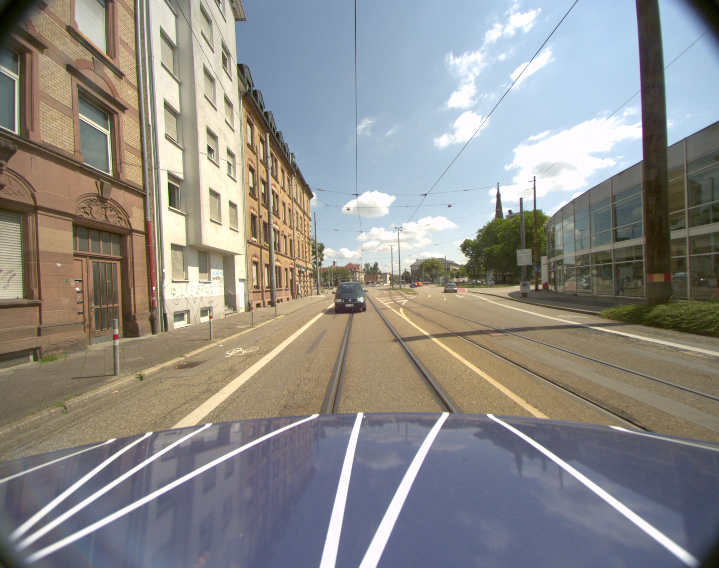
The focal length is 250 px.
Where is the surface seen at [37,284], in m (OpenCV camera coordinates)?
(-7.26, -0.06, 5.68)

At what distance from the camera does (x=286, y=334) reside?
9.32 meters

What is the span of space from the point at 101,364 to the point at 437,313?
11.9 m

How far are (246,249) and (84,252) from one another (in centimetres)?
912

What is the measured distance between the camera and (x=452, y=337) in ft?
23.8

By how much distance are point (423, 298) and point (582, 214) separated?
43.9 ft

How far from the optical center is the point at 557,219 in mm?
22087

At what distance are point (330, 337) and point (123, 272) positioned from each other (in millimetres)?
6825

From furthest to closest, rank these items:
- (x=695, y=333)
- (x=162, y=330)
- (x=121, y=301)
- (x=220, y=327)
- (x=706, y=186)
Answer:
(x=706, y=186) > (x=220, y=327) > (x=162, y=330) > (x=121, y=301) > (x=695, y=333)

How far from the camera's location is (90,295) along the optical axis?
706 cm

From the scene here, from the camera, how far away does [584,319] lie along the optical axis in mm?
9700

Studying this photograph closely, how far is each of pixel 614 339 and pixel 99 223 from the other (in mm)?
14186

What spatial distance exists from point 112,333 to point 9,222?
3.60 m

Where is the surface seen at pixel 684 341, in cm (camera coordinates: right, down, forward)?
(772, 131, 603)

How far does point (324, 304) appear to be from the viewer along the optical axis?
2270cm

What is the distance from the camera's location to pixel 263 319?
13.1 m

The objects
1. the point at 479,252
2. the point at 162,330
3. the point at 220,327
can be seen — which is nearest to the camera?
the point at 162,330

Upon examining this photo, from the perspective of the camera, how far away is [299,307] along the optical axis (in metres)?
18.7

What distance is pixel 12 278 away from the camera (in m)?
5.46

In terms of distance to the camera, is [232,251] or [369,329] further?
[232,251]

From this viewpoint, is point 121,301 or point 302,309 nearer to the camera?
point 121,301

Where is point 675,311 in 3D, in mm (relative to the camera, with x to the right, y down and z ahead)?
(8903, 681, 7137)

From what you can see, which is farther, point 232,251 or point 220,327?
point 232,251
